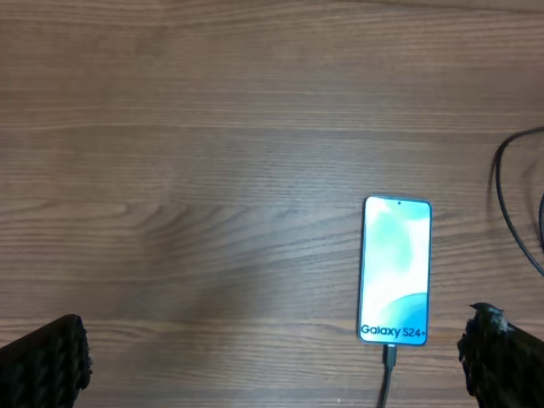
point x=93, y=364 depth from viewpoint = 37.6 cm
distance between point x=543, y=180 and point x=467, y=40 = 19.2 cm
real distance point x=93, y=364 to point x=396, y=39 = 50.1 cm
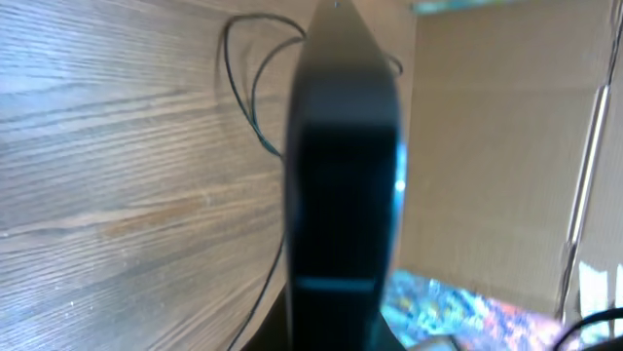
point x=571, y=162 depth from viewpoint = 77.3 cm
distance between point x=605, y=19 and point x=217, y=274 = 95.9 cm
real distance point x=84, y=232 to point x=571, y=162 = 98.5 cm
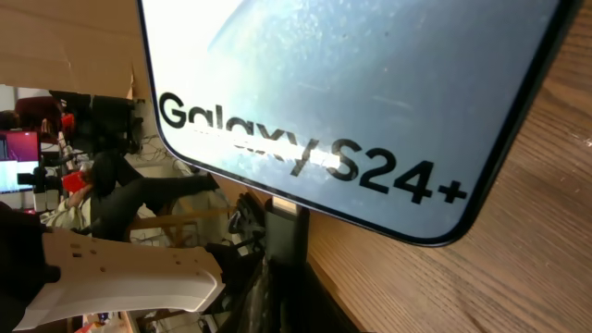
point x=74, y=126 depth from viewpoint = 306.7 cm
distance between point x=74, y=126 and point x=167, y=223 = 206.2 cm
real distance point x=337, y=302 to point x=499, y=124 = 44.9 cm
